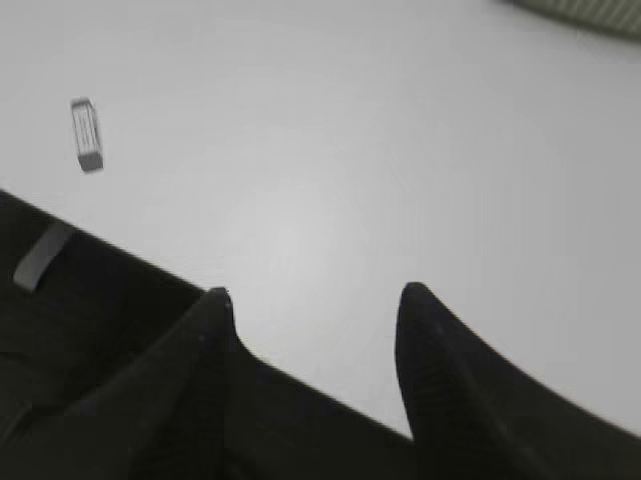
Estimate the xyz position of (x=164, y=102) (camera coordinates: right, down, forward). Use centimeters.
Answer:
(-12.6, -9.6, 39.5)

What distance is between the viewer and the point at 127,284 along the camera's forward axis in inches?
42.17

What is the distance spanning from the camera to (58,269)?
109.4cm

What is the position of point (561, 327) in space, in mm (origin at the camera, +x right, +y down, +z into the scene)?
(151, 67, 314)

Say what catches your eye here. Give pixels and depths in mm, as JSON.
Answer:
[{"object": "pale grey strip", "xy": [39, 258], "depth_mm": 1102}]

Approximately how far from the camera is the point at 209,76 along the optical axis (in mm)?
406

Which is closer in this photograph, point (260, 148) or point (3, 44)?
point (260, 148)

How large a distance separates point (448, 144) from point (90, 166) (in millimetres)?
268

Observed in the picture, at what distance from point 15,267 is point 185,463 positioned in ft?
3.988

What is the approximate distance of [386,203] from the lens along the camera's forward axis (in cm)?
35.4

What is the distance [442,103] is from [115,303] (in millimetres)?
892

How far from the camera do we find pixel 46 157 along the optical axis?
0.374m

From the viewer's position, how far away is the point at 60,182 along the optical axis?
0.364 metres

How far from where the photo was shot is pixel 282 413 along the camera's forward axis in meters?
0.946

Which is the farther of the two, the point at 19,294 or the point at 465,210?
the point at 19,294

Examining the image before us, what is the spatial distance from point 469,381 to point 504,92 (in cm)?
36.4

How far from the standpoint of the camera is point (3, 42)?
1.387 feet

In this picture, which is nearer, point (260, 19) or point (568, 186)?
point (568, 186)
